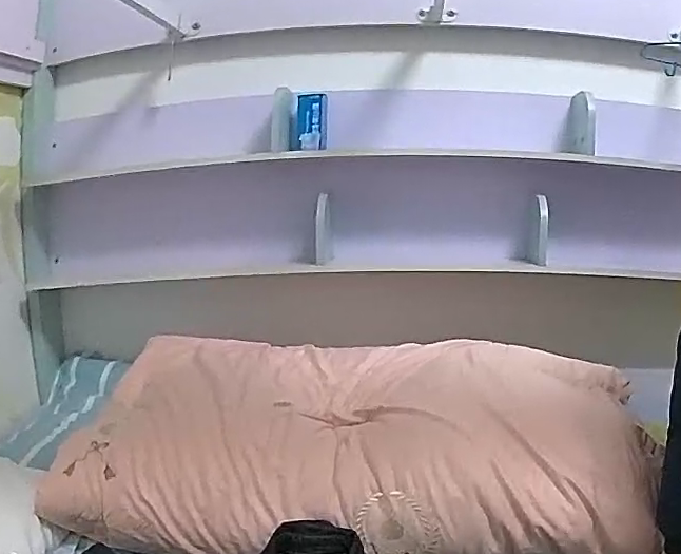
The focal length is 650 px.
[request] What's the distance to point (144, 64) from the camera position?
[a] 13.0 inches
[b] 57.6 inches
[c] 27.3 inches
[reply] b
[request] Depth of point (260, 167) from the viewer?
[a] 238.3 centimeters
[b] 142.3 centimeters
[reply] b
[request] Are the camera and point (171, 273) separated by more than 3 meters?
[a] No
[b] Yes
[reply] a
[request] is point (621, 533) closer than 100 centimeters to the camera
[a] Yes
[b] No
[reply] a
